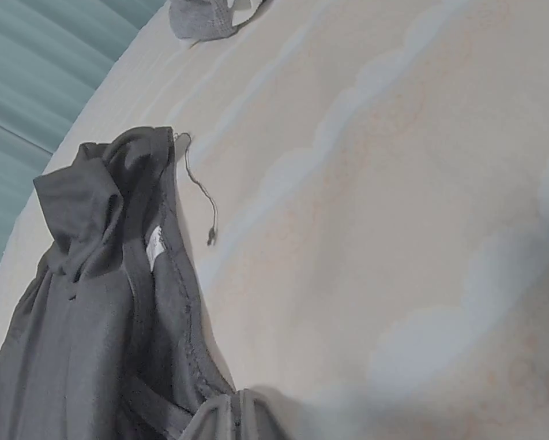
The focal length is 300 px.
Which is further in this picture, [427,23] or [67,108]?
[67,108]

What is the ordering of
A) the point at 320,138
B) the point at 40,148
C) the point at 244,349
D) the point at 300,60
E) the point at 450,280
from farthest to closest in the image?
the point at 40,148, the point at 300,60, the point at 320,138, the point at 244,349, the point at 450,280

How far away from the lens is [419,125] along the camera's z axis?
0.091m

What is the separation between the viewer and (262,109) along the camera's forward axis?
0.489ft

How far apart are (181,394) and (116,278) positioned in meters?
0.067

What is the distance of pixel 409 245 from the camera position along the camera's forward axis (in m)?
0.077

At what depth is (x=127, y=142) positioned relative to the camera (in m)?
0.165

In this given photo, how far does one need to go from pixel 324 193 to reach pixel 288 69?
8.8cm

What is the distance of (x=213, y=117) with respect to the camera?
180mm

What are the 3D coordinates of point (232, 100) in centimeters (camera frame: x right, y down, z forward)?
(-2.4, -7.3, 17.5)

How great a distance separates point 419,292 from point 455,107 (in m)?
0.058

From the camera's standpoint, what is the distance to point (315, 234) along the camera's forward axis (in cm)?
9.7

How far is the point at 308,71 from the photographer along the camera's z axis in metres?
0.141

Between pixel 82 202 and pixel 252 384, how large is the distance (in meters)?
0.138

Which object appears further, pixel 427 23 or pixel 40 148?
pixel 40 148

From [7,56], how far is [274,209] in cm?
166.0

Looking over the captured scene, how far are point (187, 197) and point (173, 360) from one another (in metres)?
0.085

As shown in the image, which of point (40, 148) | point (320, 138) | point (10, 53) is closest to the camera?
point (320, 138)

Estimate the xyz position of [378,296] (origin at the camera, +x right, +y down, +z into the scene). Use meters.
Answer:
(0.028, 0.020, 0.076)

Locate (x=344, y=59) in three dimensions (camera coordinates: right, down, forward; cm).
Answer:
(3.3, -7.2, 12.8)

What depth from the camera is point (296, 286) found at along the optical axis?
9.3cm

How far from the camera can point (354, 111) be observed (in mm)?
110

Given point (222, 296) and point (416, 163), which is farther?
point (222, 296)
